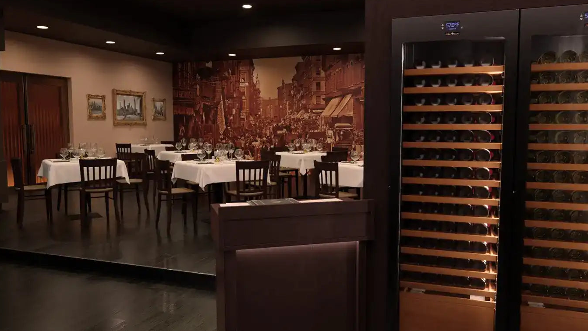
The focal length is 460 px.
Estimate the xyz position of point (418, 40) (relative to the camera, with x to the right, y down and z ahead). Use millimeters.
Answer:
(736, -736, 2735)

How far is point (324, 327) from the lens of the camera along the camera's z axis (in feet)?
9.15

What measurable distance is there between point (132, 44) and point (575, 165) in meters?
9.49

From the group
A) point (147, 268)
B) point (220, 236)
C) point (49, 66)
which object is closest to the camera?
point (220, 236)

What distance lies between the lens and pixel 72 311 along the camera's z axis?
3.58 meters

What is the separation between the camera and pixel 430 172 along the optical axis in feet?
9.67

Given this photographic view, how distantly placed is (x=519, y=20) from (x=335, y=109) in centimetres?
855

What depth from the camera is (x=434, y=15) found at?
2.72m

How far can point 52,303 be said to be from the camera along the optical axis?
12.3ft

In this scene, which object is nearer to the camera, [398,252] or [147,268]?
[398,252]

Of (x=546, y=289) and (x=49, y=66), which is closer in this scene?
(x=546, y=289)

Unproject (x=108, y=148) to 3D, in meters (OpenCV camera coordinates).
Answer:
(-4.46, -0.42, 11.22)

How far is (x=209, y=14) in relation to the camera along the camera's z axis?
946 centimetres

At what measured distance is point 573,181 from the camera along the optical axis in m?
2.80

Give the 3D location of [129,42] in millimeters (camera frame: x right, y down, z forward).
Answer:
(-3504, -2619, 9929)

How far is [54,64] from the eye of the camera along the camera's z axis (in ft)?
32.2

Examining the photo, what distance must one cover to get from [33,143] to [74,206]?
2866 mm

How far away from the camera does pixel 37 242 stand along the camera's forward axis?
519cm

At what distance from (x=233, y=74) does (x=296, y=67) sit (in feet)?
5.74

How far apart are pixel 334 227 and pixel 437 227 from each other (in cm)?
72

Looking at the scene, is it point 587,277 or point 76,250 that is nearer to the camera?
point 587,277

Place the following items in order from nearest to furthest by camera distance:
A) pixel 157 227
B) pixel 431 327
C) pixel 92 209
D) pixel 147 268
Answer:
1. pixel 431 327
2. pixel 147 268
3. pixel 157 227
4. pixel 92 209

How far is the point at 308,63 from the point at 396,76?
872 cm
